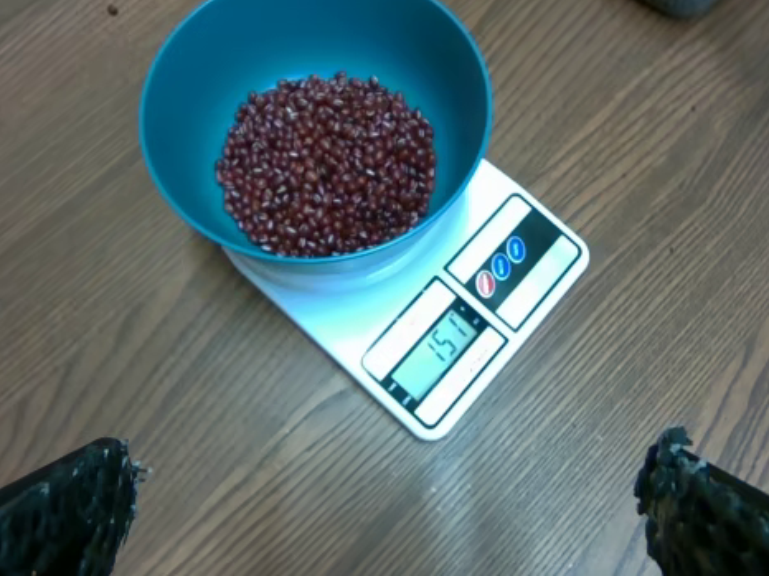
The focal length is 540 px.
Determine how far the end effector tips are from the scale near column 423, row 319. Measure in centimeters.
20.9 centimeters
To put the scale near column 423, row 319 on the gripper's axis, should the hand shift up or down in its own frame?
down
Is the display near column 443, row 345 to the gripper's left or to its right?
right
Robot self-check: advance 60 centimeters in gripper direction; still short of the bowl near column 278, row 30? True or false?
false
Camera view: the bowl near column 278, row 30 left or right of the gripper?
left
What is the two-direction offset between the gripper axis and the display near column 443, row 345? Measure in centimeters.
right by 2.4 centimeters, down by 9.3 centimeters
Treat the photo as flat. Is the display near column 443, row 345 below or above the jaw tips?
above
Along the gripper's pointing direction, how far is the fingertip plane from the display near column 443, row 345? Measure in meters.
0.183 meters
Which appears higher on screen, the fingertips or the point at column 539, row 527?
the fingertips
